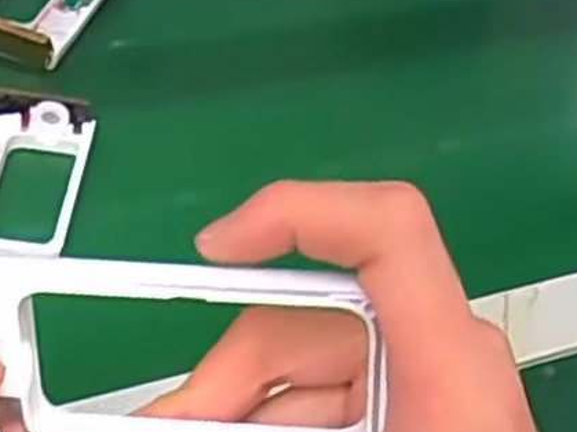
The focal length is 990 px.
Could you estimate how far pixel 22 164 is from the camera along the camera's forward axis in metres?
0.519

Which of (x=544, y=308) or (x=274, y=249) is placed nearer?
(x=274, y=249)

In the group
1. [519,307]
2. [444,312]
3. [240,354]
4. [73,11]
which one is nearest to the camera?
[444,312]

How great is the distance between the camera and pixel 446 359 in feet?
0.618

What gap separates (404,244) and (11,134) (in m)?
0.382

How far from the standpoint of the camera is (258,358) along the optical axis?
225mm

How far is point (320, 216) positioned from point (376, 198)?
0.037 feet

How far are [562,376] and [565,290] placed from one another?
47 mm

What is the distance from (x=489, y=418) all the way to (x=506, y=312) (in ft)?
1.023

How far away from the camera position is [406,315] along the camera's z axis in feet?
0.613

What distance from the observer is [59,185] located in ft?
1.671

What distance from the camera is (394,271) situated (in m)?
0.185

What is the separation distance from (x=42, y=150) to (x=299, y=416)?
1.086 feet

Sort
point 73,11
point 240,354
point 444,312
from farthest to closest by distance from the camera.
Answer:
1. point 73,11
2. point 240,354
3. point 444,312

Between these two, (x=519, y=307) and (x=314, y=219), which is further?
(x=519, y=307)

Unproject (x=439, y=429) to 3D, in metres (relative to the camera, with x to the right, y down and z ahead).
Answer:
(0.029, 0.041, 0.191)

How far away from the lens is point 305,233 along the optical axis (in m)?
0.191

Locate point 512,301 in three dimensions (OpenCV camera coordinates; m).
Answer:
(0.113, 0.043, 0.503)

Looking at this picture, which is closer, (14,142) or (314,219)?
(314,219)

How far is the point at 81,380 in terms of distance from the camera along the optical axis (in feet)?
1.130

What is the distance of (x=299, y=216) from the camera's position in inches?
7.51

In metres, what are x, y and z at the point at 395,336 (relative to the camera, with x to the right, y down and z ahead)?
(0.020, 0.023, 0.188)
